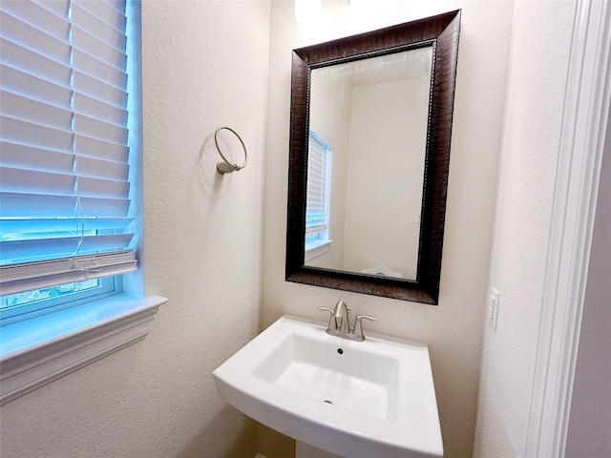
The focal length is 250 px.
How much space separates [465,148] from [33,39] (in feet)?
3.94

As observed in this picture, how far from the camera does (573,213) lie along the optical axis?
0.42 metres

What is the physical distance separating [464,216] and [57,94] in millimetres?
1211

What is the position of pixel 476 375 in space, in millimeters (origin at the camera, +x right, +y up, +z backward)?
(649, -555, -943)

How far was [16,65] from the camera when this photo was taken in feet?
1.57

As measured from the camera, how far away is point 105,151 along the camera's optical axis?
632mm

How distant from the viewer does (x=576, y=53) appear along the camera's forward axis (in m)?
0.44

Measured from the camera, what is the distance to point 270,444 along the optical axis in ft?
4.13

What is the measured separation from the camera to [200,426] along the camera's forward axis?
0.95m

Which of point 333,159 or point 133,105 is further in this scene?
point 333,159

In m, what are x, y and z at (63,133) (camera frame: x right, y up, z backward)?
(-0.53, 0.21, -0.55)

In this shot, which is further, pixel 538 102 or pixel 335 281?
pixel 335 281

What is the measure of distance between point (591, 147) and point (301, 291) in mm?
1024

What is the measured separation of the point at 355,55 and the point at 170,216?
95 cm

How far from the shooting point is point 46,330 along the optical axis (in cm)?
53

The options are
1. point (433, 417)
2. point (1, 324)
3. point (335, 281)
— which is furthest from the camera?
point (335, 281)

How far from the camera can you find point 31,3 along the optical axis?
0.49 m

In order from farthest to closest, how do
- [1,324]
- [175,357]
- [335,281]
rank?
[335,281], [175,357], [1,324]

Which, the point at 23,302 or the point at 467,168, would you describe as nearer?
the point at 23,302

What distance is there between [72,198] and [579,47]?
104cm

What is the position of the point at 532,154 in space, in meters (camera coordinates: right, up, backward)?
(0.56, 0.19, -0.62)

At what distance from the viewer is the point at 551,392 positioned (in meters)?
0.45

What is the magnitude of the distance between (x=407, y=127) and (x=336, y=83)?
370 millimetres
